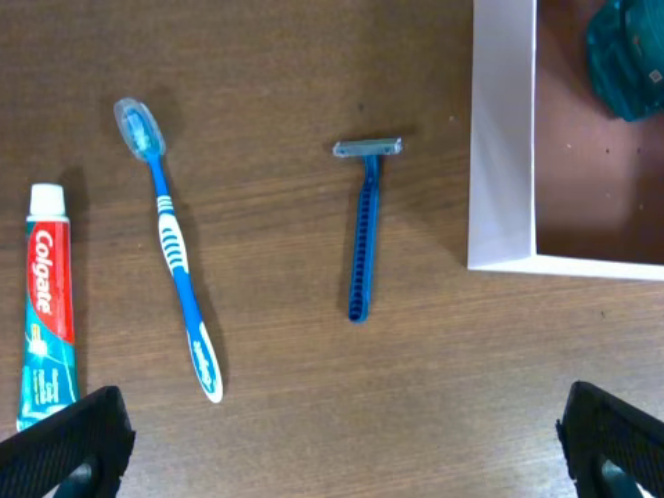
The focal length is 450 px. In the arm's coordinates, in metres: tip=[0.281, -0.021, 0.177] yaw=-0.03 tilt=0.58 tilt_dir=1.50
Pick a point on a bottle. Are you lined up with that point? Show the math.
Bottle: at (663, 43)
Spot straight below the gripper: (338, 341)
Offset right in the image ≈ 0.177 m
Offset up in the image ≈ 0.167 m
Image right, in the arm's axes = (cos(yaw), sin(yaw)) = (cos(-0.03), sin(-0.03)) = (1.000, -0.030)
Image up, in the arm's axes = (-sin(yaw), cos(yaw)) = (0.030, 1.000)
Move = offset right * image right + offset up * image up = 0.177 * (1.000, -0.030) + 0.167 * (0.030, 1.000) = (0.182, 0.162) m
Target = tip + move = (0.281, -0.021) + (0.182, 0.162) = (0.463, 0.141) m
Distance to move = sqrt(0.182^2 + 0.162^2) = 0.244 m
Lined up (within 0.02 m)? 0.244 >= 0.02, so no
